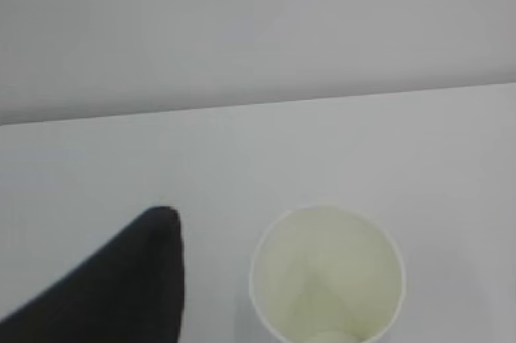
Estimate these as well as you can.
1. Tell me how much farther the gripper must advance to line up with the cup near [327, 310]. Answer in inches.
9.5 inches
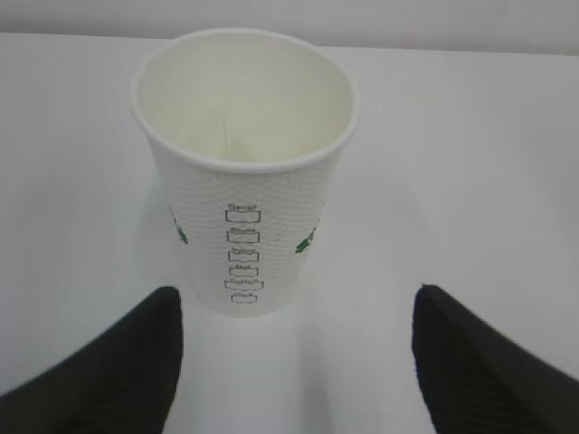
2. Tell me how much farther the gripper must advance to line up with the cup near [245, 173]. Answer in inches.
1.1 inches
